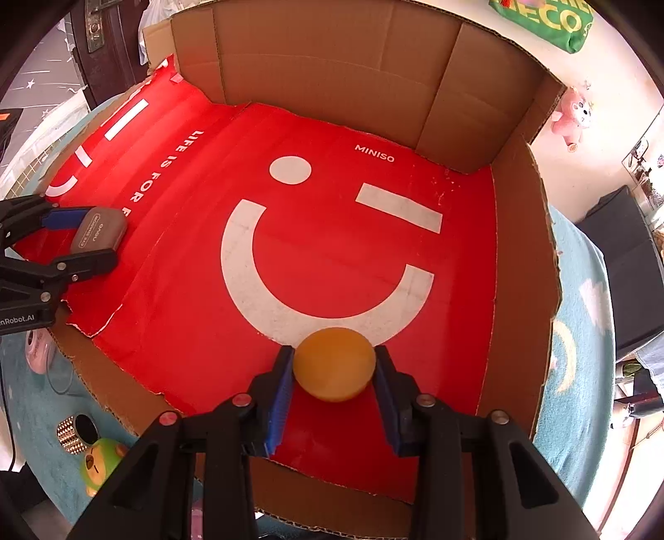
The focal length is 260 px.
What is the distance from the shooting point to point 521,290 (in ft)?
0.318

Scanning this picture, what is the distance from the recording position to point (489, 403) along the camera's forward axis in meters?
0.088

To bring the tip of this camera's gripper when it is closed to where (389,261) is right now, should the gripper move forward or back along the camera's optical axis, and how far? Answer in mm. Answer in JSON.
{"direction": "forward", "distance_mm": 27}

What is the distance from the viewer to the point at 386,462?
0.105 m

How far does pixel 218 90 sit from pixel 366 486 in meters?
0.358

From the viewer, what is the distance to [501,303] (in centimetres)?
11.2

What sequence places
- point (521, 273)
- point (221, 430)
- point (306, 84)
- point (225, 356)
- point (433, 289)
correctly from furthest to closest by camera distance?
point (306, 84) > point (433, 289) > point (225, 356) > point (521, 273) > point (221, 430)

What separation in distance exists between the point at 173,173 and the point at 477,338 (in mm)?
248

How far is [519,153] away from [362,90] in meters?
0.133

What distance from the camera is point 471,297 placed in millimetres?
135

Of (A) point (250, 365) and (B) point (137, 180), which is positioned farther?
(B) point (137, 180)

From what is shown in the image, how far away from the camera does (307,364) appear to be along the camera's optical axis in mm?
109

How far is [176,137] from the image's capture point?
0.187 meters

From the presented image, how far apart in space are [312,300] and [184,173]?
0.149m

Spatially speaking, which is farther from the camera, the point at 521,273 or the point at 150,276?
the point at 150,276

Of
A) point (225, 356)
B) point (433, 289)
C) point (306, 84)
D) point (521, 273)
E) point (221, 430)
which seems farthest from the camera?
point (306, 84)

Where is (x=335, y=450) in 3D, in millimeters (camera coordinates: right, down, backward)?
(1, 80, -107)

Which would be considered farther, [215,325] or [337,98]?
[337,98]

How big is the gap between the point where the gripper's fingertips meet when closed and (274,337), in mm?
34

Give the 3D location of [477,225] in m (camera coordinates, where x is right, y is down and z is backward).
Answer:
(0.104, -0.045, -0.158)

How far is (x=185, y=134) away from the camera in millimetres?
189

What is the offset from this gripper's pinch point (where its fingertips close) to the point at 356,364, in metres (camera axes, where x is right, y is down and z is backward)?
(0.009, -0.003, 0.021)

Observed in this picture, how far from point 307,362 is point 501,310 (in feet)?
0.329

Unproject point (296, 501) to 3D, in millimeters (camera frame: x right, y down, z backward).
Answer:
(-15, 87, -77)

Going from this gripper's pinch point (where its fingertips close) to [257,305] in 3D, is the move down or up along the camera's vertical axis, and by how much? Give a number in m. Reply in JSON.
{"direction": "up", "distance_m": 0.027}

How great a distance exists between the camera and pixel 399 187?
182 millimetres

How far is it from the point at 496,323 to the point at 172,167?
262 millimetres
